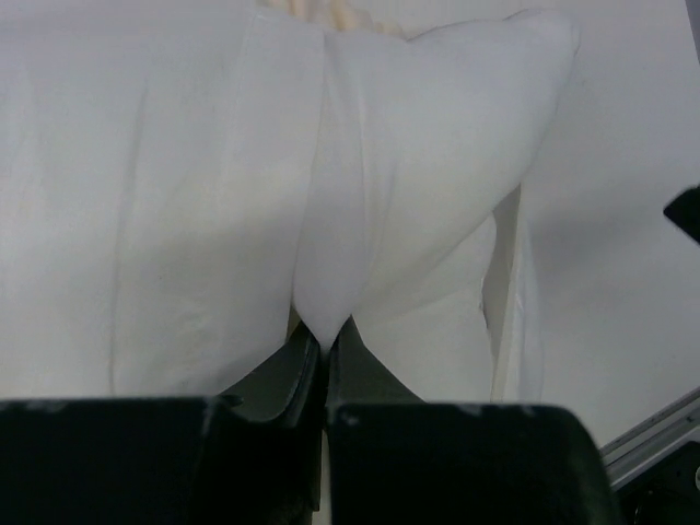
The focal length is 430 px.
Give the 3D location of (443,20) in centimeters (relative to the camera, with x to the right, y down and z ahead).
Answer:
(8.3, -21.4, 36.9)

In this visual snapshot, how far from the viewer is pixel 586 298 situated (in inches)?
16.62

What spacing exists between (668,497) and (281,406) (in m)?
0.54

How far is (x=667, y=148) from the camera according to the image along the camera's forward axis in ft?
1.53

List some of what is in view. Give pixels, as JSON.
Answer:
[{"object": "smooth white pillow", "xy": [438, 164]}]

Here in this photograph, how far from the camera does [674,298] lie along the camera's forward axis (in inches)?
18.18

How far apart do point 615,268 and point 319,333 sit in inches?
16.74

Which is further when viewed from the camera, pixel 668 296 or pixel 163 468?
pixel 668 296

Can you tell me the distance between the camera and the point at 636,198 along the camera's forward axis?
17.61 inches

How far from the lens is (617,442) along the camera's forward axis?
431 mm

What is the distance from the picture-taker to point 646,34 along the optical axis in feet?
1.51

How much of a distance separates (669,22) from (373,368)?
593 millimetres

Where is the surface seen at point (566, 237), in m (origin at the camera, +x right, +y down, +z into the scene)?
(0.212, -0.029, 0.415)

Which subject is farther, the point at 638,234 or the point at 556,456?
the point at 638,234

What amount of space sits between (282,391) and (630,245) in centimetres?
47.8

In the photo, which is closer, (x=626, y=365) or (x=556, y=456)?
(x=556, y=456)

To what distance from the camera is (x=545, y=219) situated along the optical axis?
40.7cm

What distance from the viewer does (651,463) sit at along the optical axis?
0.44m
